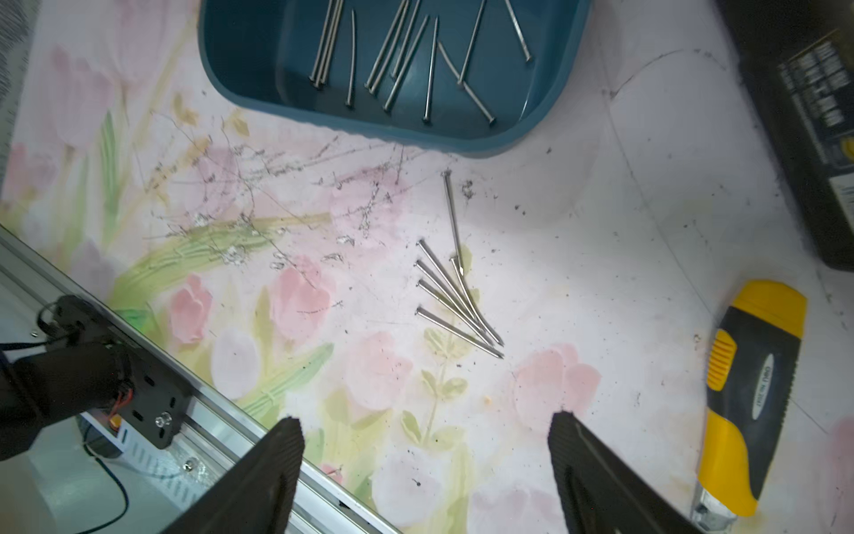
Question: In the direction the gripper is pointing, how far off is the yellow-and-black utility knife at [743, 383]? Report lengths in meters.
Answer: 0.066 meters

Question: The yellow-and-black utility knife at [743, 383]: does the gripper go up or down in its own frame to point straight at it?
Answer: Down

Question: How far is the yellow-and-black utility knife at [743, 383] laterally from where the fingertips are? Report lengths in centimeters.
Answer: Right 18.8 centimeters

